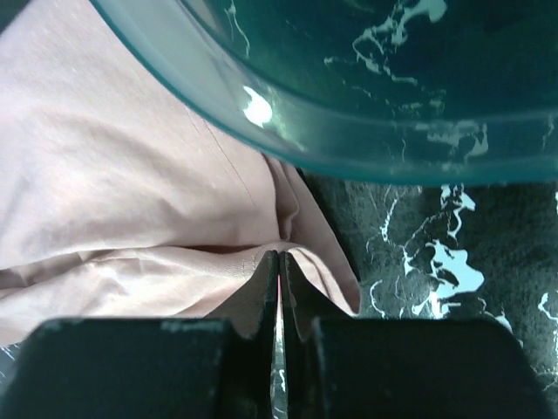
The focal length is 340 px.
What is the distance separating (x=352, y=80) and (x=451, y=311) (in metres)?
0.14

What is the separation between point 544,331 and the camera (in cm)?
18.8

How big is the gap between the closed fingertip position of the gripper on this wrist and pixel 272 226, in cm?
4.2

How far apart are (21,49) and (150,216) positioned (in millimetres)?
107

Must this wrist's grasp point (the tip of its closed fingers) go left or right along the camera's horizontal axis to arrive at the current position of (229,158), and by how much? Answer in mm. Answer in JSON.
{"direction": "left", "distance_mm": 26}

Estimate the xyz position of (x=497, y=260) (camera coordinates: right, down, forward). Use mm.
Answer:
(109, 24, 172)

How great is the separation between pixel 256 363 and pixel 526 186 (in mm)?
151

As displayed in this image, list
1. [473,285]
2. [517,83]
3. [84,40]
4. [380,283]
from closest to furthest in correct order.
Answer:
[517,83]
[84,40]
[473,285]
[380,283]

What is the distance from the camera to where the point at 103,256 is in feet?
0.82

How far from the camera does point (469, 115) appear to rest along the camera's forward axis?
137 millimetres

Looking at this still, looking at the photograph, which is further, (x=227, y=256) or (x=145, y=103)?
(x=227, y=256)

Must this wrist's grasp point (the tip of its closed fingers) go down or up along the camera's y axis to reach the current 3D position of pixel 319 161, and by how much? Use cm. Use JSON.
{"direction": "up", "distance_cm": 4.3}

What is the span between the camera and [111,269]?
24.7 centimetres

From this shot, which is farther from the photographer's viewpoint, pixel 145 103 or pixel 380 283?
pixel 380 283

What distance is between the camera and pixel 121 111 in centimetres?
17.8

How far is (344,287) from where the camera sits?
20.4 centimetres

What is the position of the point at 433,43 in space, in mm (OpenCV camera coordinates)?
(57, -64, 127)

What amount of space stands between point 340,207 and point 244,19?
0.10 meters

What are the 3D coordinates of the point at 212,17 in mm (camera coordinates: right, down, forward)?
(-30, -84, 145)

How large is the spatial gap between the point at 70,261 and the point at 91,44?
0.598 ft

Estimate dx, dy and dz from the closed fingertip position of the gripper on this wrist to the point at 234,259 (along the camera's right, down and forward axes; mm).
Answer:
(-26, 8, 54)

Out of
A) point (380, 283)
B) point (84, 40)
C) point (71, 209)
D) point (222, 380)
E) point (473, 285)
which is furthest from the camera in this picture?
point (71, 209)

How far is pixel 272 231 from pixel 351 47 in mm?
100

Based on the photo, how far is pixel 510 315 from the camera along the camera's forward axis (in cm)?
18.9

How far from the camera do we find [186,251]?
0.21m

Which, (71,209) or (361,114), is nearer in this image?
(361,114)

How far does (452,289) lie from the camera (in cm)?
19.1
